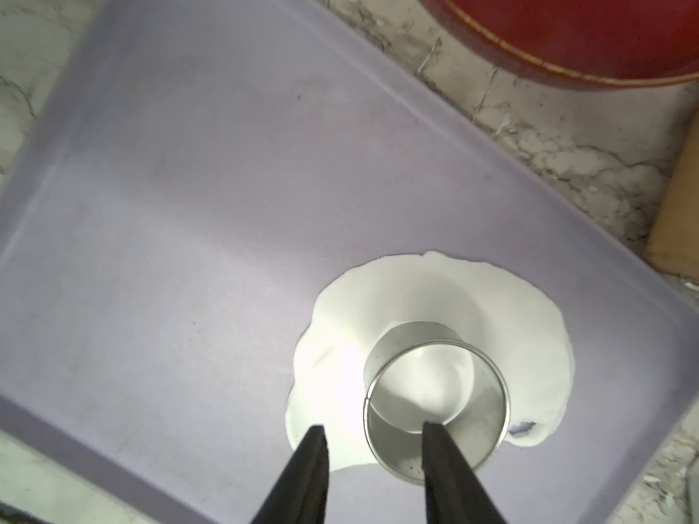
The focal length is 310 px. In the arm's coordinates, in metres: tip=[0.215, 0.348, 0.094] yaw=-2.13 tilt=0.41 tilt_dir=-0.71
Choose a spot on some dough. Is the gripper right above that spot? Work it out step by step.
Dough: pixel (341, 331)
Spot straight below the gripper: (361, 354)
Gap right in the image ≈ -0.012 m
Gap up in the image ≈ 0.013 m
Image right, in the arm's axes = (cos(yaw), sin(yaw)) = (cos(-2.13), sin(-2.13)) = (-0.531, -0.848)
Image up, in the arm's axes = (-sin(yaw), cos(yaw)) = (0.848, -0.531)
Move = gap right * image right + gap up * image up = -0.012 * (-0.531, -0.848) + 0.013 * (0.848, -0.531) = (0.017, 0.003) m
New position = tip + move = (0.215, 0.348) + (0.017, 0.003) = (0.232, 0.351) m
Length of the move = sqrt(0.017^2 + 0.003^2) = 0.017 m
Lined up (within 0.02 m)? 0.017 < 0.02, so yes
